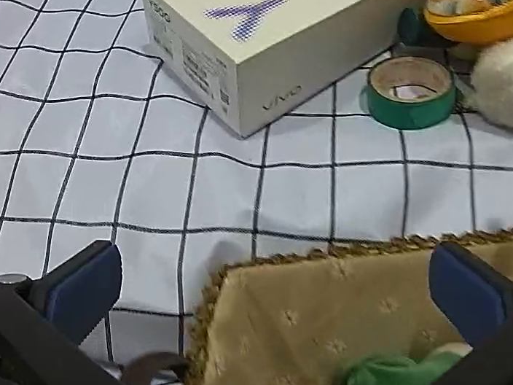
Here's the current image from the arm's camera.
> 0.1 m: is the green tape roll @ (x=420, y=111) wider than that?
No
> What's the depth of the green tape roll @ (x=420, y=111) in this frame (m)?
Close to 0.264 m.
